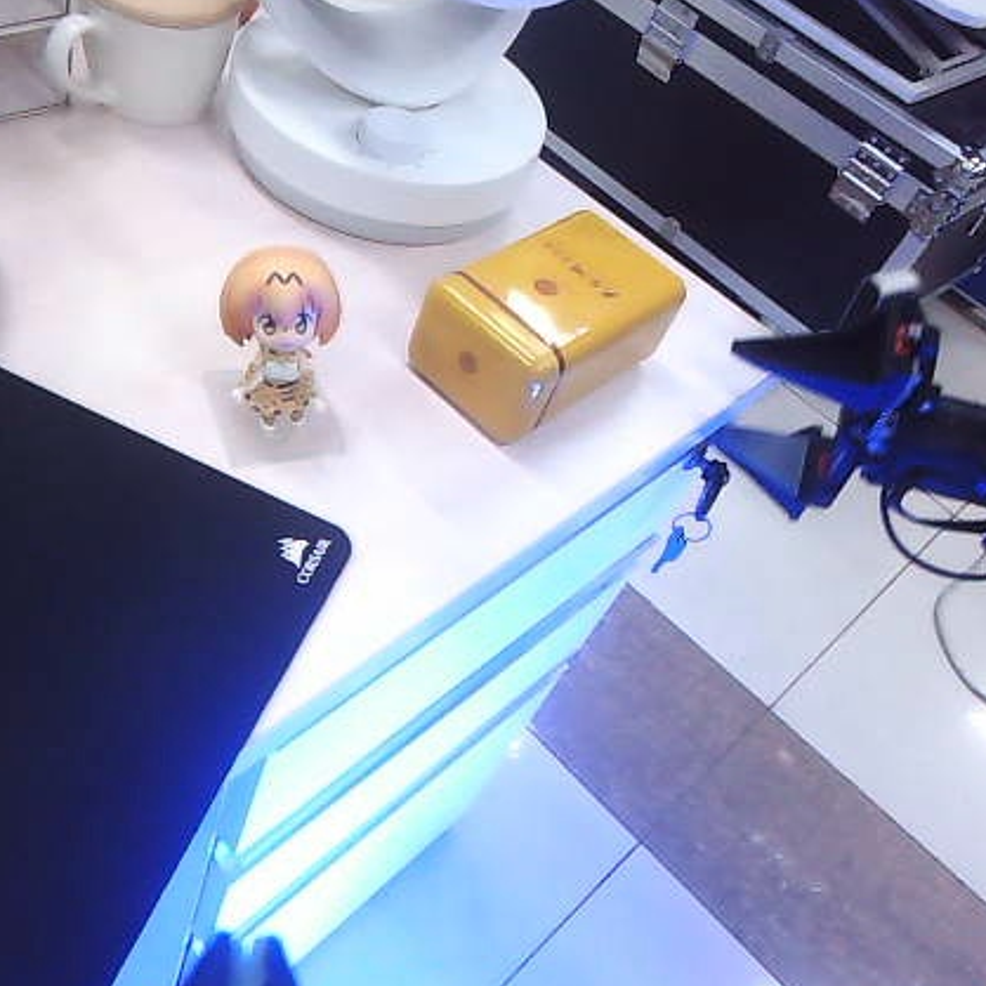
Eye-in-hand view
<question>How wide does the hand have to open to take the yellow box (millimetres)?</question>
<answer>93mm</answer>
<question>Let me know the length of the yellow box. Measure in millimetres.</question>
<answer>150mm</answer>
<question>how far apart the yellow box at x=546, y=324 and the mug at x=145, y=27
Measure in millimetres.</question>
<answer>300mm</answer>
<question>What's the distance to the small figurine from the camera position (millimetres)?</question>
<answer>487mm</answer>
